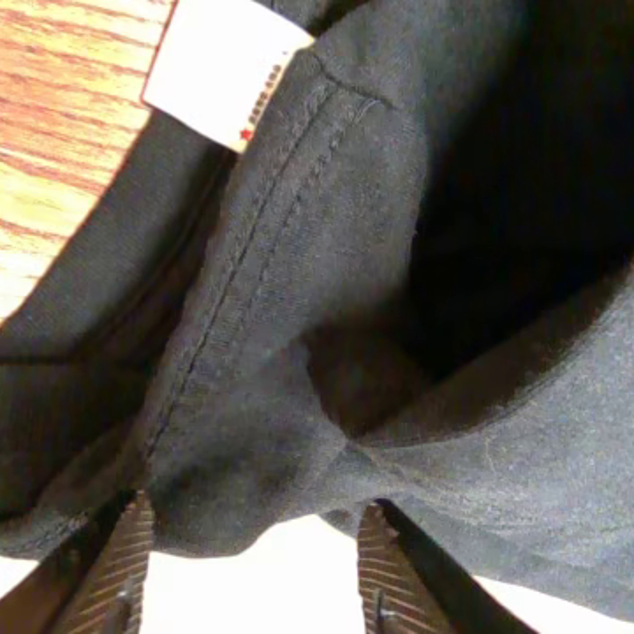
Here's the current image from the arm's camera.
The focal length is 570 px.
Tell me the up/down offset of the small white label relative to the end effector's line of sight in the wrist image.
Up by 0.071 m.
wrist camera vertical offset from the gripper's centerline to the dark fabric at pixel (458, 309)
Up by 0.016 m.
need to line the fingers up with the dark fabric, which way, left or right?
Right.
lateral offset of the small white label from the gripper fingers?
Left by 0.005 m.
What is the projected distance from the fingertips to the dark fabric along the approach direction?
About 0.049 m.
